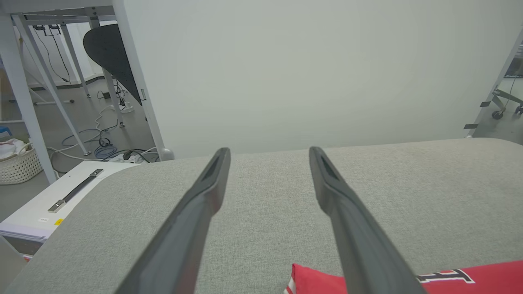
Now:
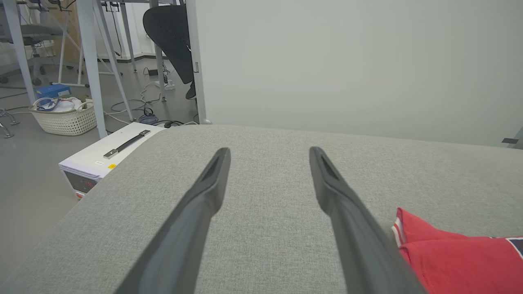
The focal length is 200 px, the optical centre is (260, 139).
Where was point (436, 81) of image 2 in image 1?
[393, 80]
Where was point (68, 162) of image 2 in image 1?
[7, 224]
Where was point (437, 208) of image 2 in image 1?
[416, 235]
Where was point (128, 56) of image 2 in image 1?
[78, 80]
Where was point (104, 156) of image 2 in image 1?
[49, 210]
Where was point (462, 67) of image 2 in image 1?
[417, 64]
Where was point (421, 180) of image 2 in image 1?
[395, 201]
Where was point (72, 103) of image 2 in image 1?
[14, 146]
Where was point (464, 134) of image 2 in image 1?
[427, 126]
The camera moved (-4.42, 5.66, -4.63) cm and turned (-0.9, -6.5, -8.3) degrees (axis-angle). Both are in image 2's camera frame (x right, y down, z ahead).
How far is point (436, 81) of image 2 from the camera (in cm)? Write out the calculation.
Same point in image 1: (393, 80)
Lens distortion: too large to triangulate
Depth ≈ 61.7 cm
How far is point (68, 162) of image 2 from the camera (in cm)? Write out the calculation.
Same point in image 1: (7, 224)
Lens distortion: too large to triangulate
Depth ≈ 65.4 cm
